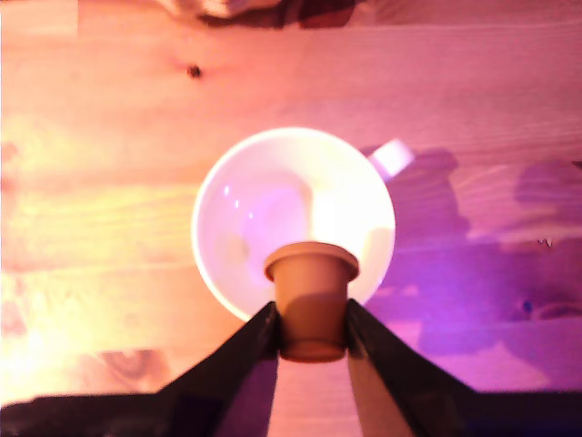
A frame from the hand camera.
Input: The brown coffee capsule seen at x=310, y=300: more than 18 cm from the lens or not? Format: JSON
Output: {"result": false}
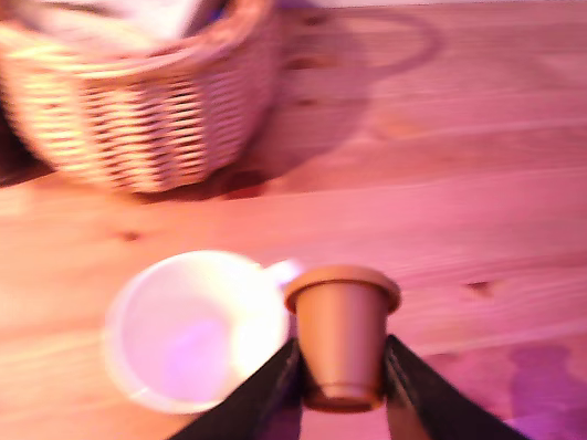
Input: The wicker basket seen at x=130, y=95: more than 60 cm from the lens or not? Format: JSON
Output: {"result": false}
